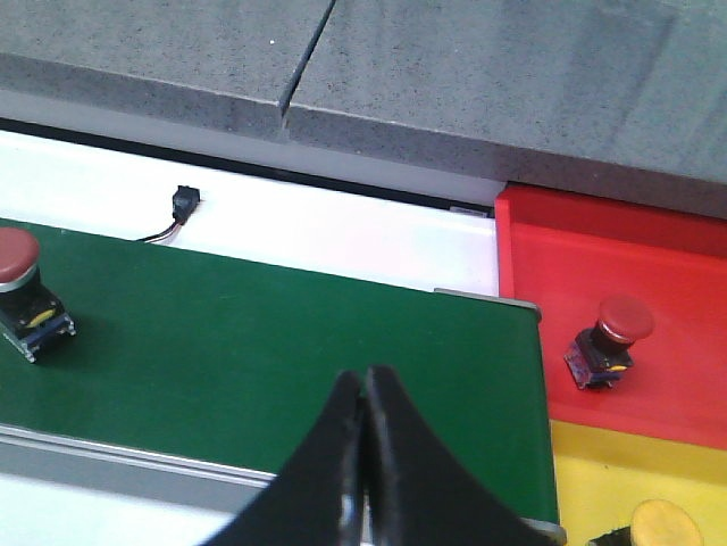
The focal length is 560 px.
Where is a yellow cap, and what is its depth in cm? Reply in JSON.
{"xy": [665, 526], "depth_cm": 29.8}
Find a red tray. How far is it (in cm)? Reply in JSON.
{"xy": [636, 262], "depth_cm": 54.8}
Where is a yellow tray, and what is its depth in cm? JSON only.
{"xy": [612, 479], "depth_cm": 39.3}
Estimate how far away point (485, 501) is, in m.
0.07
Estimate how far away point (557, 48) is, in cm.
64.1
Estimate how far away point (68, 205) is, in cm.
51.8
